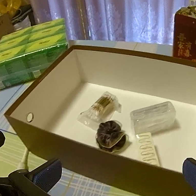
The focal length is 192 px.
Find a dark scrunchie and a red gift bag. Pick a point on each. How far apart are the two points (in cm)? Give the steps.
Dark scrunchie: pixel (110, 137), depth ≈ 33.9 cm
Red gift bag: pixel (193, 39), depth ≈ 43.0 cm
Difference across the image ≈ 30.5 cm
Depth difference = 43.0 − 33.9 = 9.1 cm
Total distance = √(difference across the image² + depth difference²) = √(30.5² + 9.1²) = 31.8 cm
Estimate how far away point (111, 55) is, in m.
0.416
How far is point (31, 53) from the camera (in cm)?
47.9
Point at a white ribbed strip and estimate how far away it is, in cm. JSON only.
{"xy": [148, 150], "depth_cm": 31.0}
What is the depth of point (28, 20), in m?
1.358
